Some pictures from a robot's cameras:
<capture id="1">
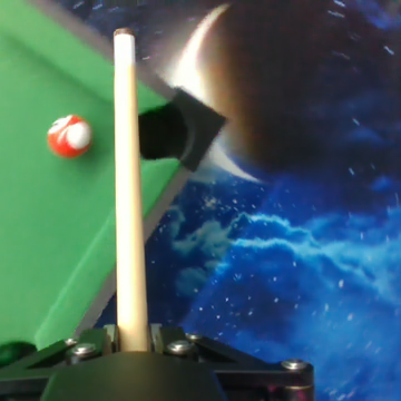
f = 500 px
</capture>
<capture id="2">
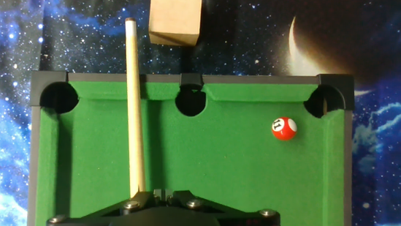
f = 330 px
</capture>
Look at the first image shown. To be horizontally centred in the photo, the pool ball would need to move right.
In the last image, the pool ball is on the right.
